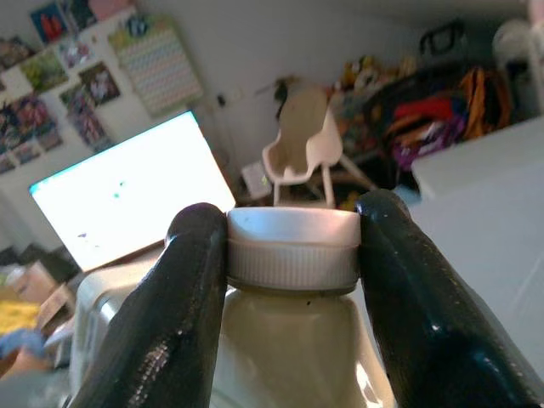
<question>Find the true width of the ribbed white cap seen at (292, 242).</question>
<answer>Approx. 2.1 cm.</answer>
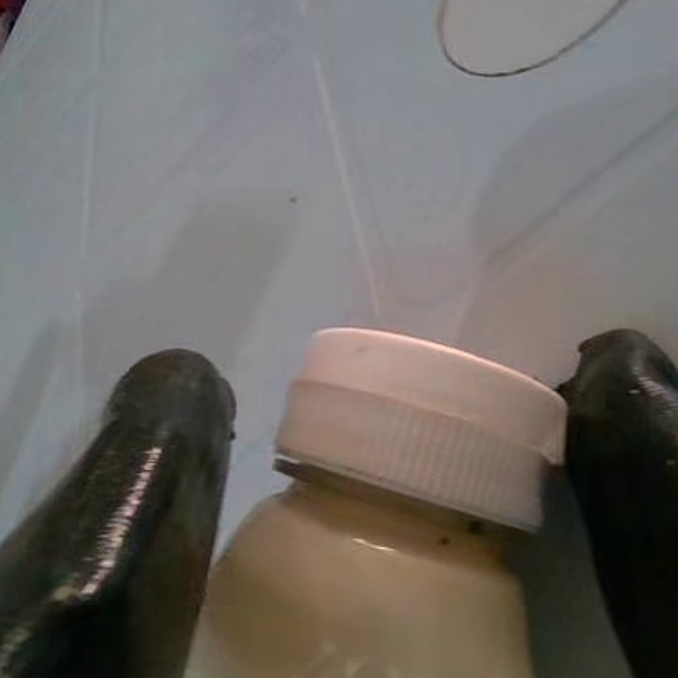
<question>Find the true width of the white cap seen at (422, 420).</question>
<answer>Approx. 1.9 cm.</answer>
